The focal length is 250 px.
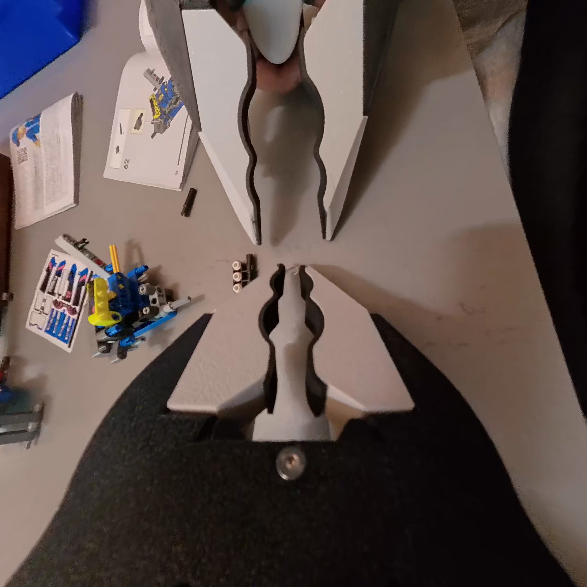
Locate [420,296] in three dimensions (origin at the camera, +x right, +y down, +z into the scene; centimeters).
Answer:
(7.0, 0.2, 13.7)

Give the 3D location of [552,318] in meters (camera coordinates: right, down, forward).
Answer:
(0.132, 0.013, 0.125)

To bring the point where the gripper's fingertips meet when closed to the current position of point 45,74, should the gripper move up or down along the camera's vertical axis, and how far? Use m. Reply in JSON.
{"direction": "up", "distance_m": 0.261}

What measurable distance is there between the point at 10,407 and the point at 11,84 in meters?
0.406

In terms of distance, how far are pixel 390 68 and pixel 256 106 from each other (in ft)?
0.321

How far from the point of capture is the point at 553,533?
107 millimetres

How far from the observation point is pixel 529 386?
11.6 cm

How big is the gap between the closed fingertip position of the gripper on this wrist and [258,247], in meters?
0.039

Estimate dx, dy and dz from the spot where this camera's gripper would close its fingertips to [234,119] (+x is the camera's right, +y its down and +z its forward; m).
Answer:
(-0.028, -0.068, -0.037)

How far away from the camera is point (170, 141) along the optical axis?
209 mm

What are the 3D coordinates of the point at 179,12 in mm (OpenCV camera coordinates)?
(-46, -112, 98)

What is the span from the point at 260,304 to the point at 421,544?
0.260 feet

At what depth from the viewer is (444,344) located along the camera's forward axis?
0.427 ft

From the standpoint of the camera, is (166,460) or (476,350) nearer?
(166,460)

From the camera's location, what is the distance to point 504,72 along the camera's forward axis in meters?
0.194

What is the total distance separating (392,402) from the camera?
0.066m

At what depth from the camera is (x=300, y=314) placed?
15.9 centimetres

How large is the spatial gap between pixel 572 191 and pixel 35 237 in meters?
0.446

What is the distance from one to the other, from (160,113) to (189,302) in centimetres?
16.9

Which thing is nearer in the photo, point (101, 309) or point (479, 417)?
point (479, 417)

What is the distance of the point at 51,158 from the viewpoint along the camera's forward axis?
26.9 cm

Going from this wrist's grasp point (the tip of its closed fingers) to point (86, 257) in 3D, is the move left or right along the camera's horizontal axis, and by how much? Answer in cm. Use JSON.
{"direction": "left", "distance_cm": 15.9}

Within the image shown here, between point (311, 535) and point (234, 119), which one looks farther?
point (234, 119)

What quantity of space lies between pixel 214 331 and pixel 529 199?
174mm

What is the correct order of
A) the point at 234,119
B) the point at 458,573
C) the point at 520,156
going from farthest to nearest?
the point at 520,156, the point at 234,119, the point at 458,573

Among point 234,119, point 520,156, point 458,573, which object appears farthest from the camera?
point 520,156

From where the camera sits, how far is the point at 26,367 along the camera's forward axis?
24.5cm
